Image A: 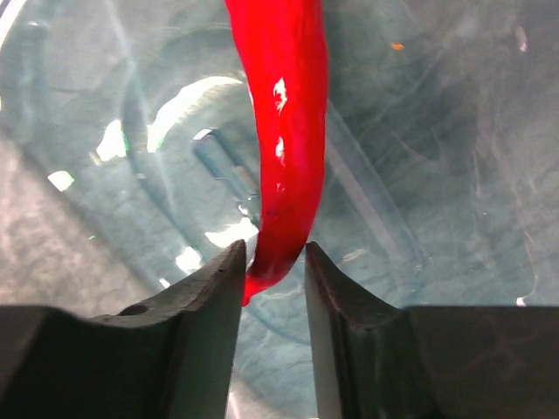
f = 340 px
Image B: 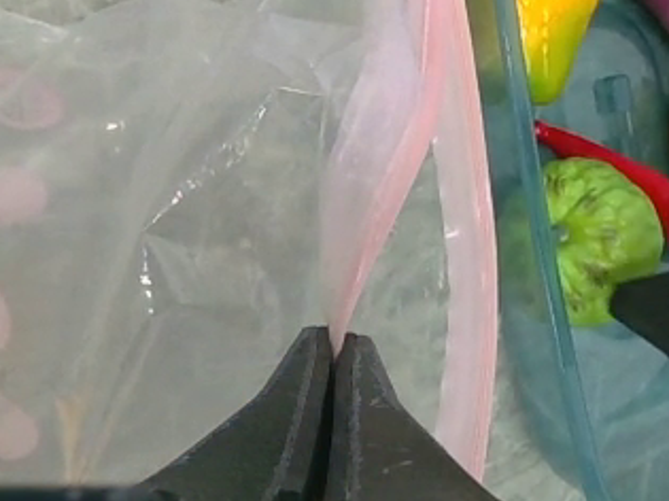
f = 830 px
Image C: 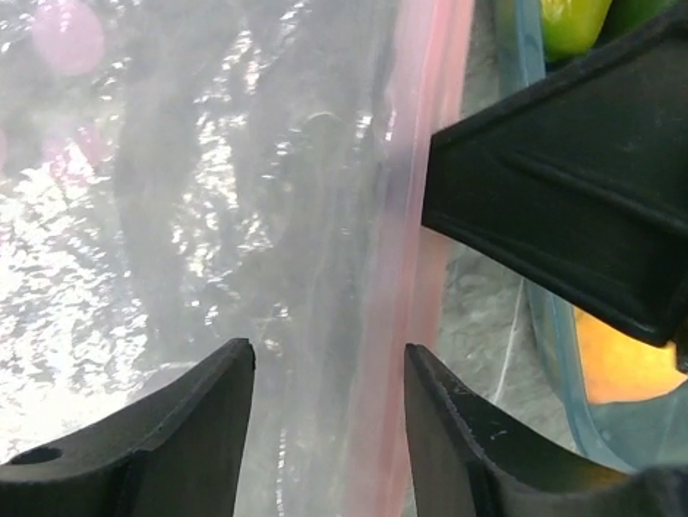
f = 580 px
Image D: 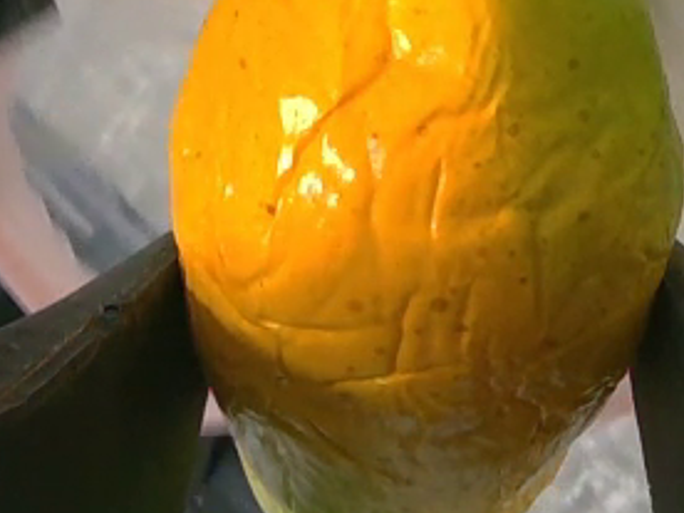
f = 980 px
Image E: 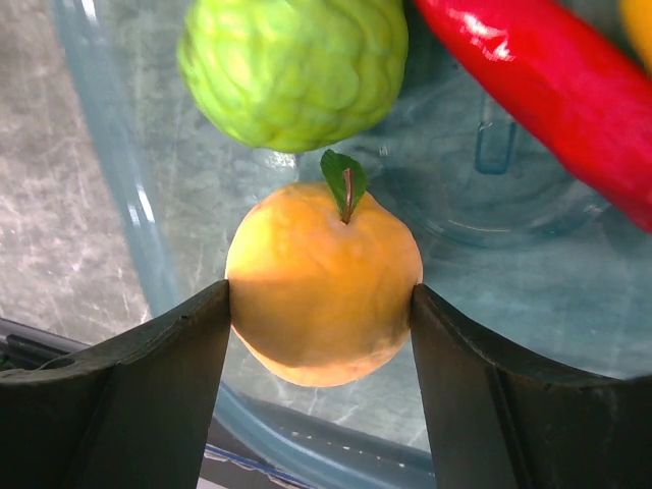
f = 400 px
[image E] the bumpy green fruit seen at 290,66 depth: 10.8 cm.
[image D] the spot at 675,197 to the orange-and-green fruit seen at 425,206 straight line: 3.3 cm.
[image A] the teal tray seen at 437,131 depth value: 14.3 cm.
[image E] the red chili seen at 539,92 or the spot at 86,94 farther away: The spot at 86,94.
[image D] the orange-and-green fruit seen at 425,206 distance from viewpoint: 9.4 cm.
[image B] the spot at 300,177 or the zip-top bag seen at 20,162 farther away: The spot at 300,177.
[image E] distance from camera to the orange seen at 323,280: 12.5 cm.
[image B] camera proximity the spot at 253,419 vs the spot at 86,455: The spot at 253,419.
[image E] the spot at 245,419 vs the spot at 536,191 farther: The spot at 245,419.
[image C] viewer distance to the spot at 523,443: 8.3 cm.
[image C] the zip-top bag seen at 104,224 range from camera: 26.6 cm.
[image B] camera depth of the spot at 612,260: 34.9 cm.
